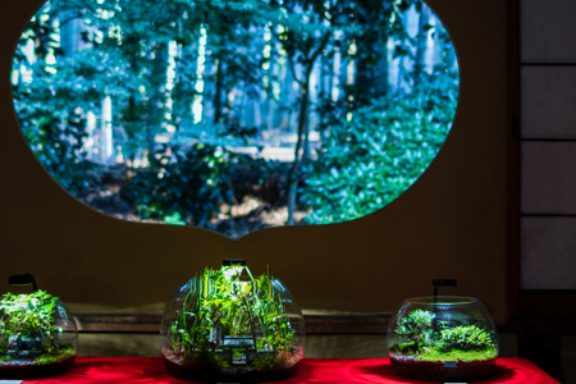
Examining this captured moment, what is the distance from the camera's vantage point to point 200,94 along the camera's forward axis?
19.7 feet

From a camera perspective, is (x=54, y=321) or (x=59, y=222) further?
(x=59, y=222)

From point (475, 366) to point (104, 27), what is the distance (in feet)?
13.8

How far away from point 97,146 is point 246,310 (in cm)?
389

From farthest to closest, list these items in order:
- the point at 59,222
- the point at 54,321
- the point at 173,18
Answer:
the point at 173,18
the point at 59,222
the point at 54,321

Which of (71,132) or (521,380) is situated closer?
(521,380)

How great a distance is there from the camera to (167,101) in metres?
6.03

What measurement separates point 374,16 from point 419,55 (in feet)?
1.73

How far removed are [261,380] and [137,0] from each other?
393 cm

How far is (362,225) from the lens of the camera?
10.9 feet

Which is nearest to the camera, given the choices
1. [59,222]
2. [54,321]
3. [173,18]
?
[54,321]

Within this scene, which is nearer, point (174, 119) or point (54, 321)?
point (54, 321)

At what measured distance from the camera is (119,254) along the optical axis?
328 cm

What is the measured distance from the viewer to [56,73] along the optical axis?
19.6 feet

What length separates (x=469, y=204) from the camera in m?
3.36

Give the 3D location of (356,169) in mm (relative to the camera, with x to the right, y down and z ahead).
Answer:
(584, -197, 6364)

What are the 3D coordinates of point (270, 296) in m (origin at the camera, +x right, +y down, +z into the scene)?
(-0.07, 0.38, 2.72)

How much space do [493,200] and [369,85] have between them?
3120mm

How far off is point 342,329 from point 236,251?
1.88ft

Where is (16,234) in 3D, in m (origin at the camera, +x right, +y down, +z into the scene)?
(-1.22, 0.19, 3.25)

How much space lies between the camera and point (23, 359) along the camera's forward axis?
2.67 meters

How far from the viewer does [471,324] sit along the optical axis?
9.02 feet

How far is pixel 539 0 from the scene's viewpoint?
3.33 m
